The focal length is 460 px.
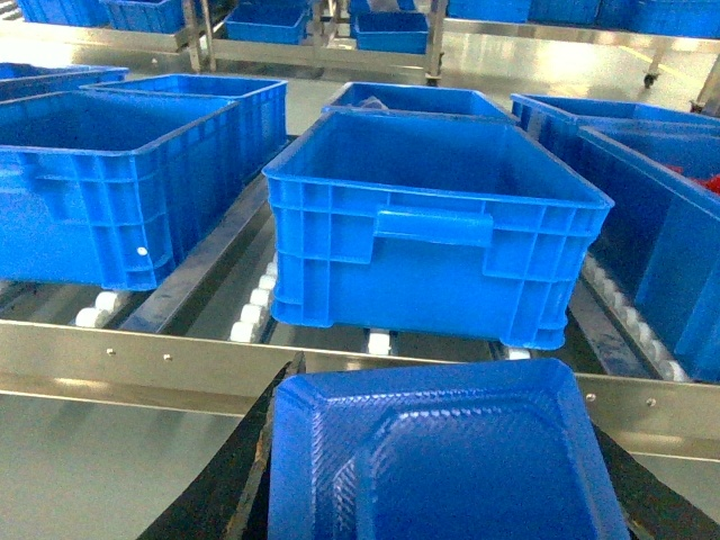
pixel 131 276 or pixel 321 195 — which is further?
pixel 131 276

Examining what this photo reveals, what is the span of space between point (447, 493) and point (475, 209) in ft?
1.17

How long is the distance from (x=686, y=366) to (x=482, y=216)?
27.1cm

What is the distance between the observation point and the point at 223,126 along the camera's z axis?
72.4 centimetres

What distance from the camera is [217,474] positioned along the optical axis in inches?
2.57

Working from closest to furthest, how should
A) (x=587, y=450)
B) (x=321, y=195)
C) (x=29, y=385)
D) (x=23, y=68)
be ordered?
(x=587, y=450), (x=321, y=195), (x=29, y=385), (x=23, y=68)

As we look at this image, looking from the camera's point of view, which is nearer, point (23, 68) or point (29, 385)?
point (29, 385)

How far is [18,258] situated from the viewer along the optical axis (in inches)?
19.68

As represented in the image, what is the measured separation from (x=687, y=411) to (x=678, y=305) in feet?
0.35

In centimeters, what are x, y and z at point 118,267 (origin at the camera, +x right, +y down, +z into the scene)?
(-28.2, -1.6, 50.8)

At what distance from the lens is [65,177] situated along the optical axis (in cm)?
44.8

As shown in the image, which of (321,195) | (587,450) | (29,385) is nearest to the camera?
(587,450)

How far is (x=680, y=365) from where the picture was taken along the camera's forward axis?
46.6 cm

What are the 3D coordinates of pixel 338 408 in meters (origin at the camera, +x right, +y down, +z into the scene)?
(-0.005, 0.018, 0.065)

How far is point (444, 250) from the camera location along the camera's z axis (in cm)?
42.1

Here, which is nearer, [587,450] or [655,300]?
[587,450]

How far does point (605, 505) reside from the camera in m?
0.06

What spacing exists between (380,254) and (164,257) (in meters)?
0.27

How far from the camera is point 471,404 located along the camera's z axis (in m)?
0.07

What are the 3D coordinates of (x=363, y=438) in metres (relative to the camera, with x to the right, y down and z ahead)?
(-0.001, 0.021, 0.062)

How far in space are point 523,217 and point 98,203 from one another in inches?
16.54

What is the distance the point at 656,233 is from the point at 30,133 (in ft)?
2.94

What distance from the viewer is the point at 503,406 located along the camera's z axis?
2.55 inches
